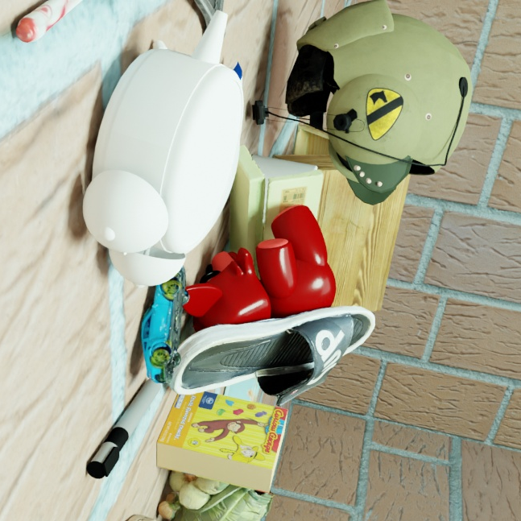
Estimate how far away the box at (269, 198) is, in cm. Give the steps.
Opposite edges: (276, 158), (254, 258)
Actual span across the line of sight ~ 12.6 cm
Apparent span = sqrt((276 - 254)**2 + (258 - 158)**2) = 102 px
Focal length ~ 740 px
Distance from the camera = focal length * actual span / apparent span = 740 * 12.6 / 102 = 91.4 cm
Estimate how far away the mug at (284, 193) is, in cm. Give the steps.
Opposite edges: (253, 156), (316, 214)
Actual span across the line of sight ~ 11.9 cm
Apparent span = sqrt((316 - 253)**2 + (214 - 156)**2) = 86 px
Distance from the camera = focal length * actual span / apparent span = 740 * 11.9 / 86 = 102.4 cm
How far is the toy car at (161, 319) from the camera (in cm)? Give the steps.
Opposite edges: (181, 268), (164, 383)
Actual span across the line of sight ~ 10.1 cm
Apparent span = sqrt((181 - 164)**2 + (383 - 268)**2) = 116 px
Distance from the camera = focal length * actual span / apparent span = 740 * 10.1 / 116 = 64.4 cm
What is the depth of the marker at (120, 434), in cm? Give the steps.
Opposite edges: (155, 382), (92, 477)
Actual span across the line of sight ~ 9.6 cm
Apparent span = sqrt((155 - 92)**2 + (477 - 382)**2) = 114 px
Distance from the camera = focal length * actual span / apparent span = 740 * 9.6 / 114 = 62.3 cm
